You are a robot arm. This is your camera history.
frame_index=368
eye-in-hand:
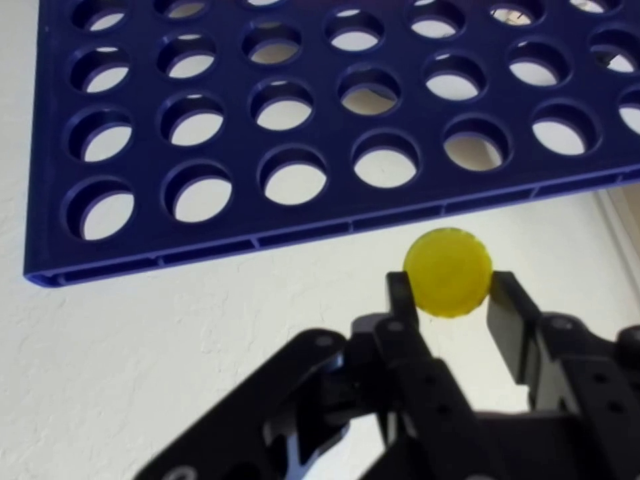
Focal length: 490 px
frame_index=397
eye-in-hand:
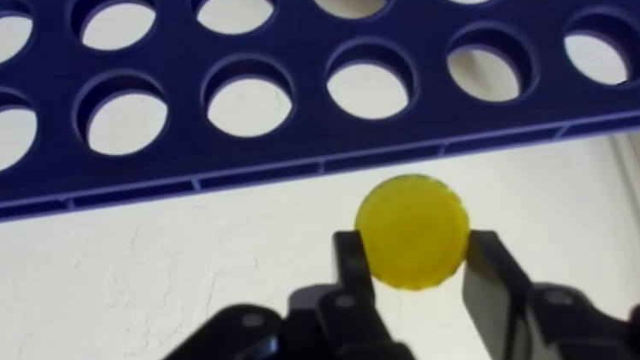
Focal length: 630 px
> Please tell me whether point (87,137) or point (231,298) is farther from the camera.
point (231,298)
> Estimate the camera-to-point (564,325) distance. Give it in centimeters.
11.6 cm
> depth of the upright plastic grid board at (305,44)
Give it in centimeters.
18.0 cm
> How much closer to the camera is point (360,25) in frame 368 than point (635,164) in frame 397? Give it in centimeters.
117.4 cm
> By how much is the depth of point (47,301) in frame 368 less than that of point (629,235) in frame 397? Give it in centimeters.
89.6 cm
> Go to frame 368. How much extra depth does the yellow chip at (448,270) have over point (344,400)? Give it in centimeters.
4.3 cm
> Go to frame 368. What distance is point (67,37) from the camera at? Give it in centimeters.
21.5 cm
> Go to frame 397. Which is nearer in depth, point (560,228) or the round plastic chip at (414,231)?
the round plastic chip at (414,231)
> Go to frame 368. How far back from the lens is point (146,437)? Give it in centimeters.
27.0 cm
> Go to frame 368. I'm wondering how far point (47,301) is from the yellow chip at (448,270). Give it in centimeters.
21.3 cm
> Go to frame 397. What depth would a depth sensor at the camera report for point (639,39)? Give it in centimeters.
18.5 cm
